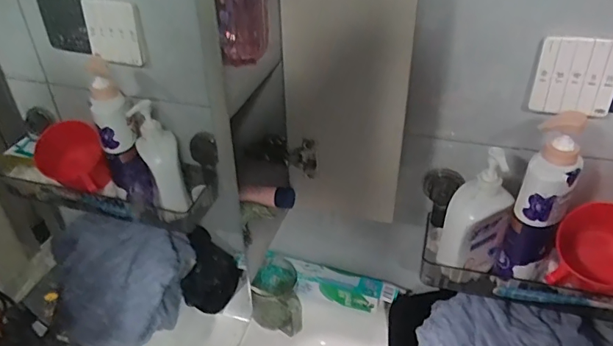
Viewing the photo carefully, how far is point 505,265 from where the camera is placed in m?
0.60

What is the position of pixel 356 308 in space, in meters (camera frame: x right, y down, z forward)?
(0.085, 0.232, 0.806)

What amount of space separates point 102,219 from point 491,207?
601mm

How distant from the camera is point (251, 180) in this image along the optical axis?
663 millimetres

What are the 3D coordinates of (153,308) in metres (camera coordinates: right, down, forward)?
(-0.231, 0.203, 0.711)

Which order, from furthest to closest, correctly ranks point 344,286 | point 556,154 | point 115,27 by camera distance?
point 344,286, point 115,27, point 556,154

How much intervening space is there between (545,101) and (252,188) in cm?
38.7

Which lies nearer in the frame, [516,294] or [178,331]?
[516,294]

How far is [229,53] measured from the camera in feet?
1.60

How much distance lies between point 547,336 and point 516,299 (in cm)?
5.6

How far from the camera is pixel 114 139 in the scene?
2.291 ft

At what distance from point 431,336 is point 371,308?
18.9cm

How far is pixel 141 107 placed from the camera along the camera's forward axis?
68.1 cm

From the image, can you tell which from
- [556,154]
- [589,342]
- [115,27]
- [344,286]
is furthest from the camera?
[344,286]

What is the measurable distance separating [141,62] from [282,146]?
10.54 inches

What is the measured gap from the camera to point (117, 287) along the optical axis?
747 mm

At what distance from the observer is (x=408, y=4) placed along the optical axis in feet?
1.66

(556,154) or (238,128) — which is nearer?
(556,154)

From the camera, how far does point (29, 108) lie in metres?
0.87

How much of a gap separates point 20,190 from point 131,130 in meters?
0.27

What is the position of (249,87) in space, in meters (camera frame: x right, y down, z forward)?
(-0.072, -0.108, 0.596)

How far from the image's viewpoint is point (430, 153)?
704 mm

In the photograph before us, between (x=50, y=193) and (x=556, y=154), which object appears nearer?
(x=556, y=154)
